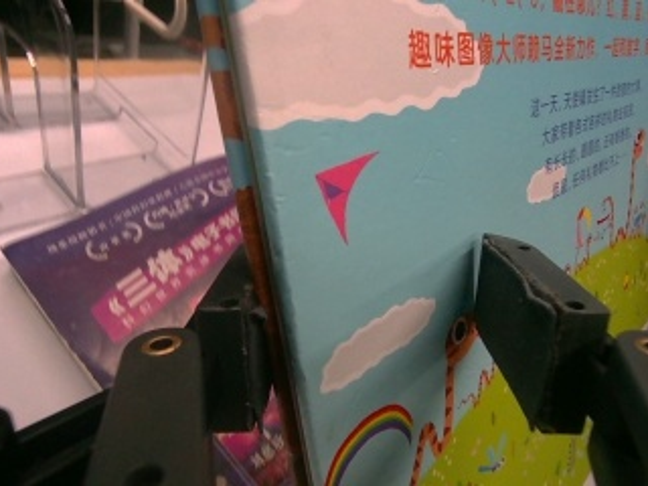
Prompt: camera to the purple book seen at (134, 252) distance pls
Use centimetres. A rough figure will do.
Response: I'd say 24 cm.

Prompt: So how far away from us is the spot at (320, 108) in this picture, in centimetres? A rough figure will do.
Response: Around 7 cm.

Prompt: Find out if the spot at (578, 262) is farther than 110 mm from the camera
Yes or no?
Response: yes

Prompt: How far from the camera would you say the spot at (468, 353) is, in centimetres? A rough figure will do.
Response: The spot at (468, 353) sits about 12 cm away.

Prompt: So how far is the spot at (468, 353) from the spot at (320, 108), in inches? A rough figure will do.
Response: That's roughly 3 in.

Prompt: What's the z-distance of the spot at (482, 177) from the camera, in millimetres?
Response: It's about 104 mm away.

